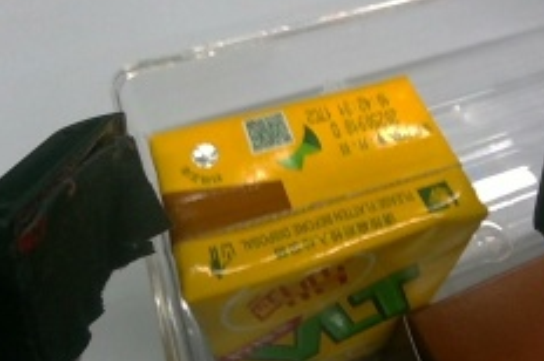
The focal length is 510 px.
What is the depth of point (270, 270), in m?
0.096
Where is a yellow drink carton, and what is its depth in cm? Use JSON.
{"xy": [324, 207], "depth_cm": 10.3}
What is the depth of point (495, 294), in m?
0.146
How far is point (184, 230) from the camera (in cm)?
10.0
